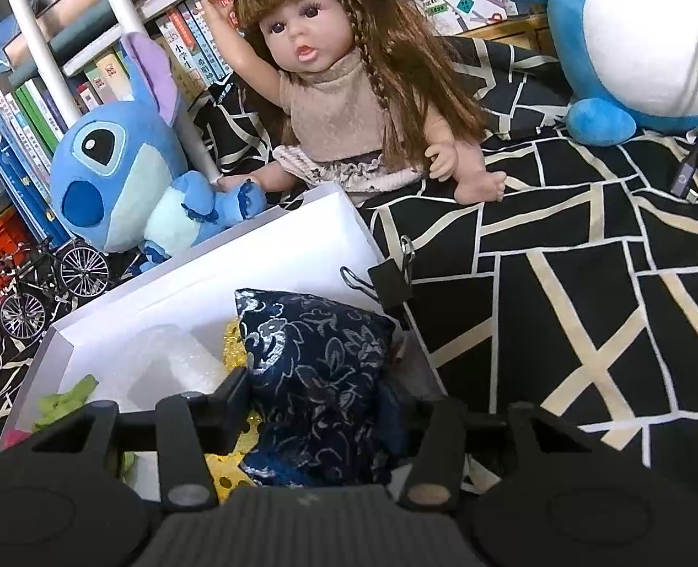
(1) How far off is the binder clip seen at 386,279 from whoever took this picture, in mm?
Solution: 204 mm
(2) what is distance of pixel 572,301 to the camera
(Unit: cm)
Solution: 19.2 cm
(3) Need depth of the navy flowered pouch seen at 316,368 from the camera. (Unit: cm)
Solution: 14.3 cm
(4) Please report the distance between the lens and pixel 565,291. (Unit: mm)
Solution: 197 mm
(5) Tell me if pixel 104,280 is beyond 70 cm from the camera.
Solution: nope
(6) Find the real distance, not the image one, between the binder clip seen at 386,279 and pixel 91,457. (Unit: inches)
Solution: 6.3 in
